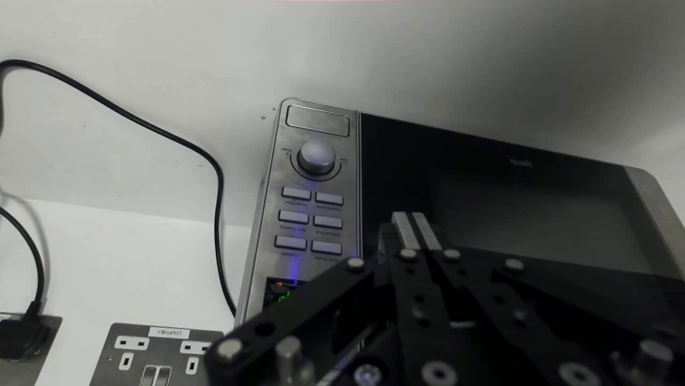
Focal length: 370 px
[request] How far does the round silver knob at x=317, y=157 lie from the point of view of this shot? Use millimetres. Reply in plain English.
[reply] The round silver knob at x=317, y=157 is at a depth of 305mm.
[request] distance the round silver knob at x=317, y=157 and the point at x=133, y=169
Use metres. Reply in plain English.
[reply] The distance separating the round silver knob at x=317, y=157 and the point at x=133, y=169 is roughly 0.303m.
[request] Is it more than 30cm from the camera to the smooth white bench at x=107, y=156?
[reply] Yes
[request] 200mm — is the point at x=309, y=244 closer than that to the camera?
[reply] No
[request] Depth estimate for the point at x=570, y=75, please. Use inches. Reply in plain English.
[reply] From where the picture was taken, the point at x=570, y=75 is about 13.5in away.
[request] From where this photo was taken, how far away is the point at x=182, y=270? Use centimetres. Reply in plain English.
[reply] Relative to the camera, the point at x=182, y=270 sits at a depth of 54.3cm.
